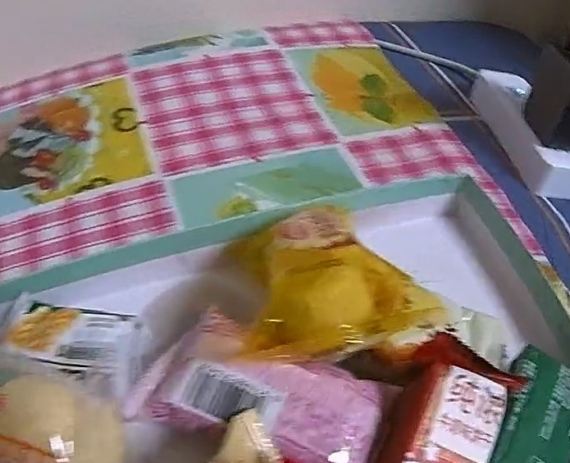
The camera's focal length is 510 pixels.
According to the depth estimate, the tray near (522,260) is 25.6 centimetres from the camera.
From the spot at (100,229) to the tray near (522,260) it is 24.3 centimetres.
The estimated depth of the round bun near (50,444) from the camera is 13.6 centimetres.
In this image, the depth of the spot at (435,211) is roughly 30.0 centimetres.
